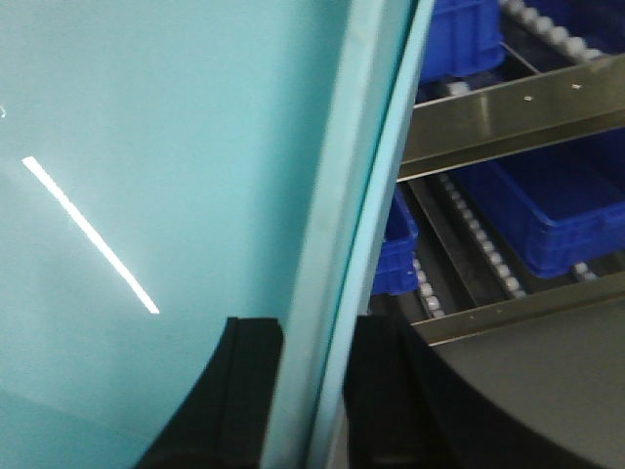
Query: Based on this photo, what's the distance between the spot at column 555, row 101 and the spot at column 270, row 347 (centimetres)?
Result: ~55.7 cm
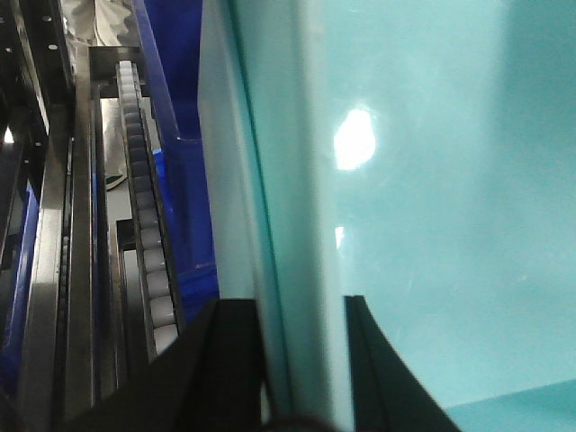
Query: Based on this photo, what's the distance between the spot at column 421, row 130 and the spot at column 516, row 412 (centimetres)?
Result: ~14.1 cm
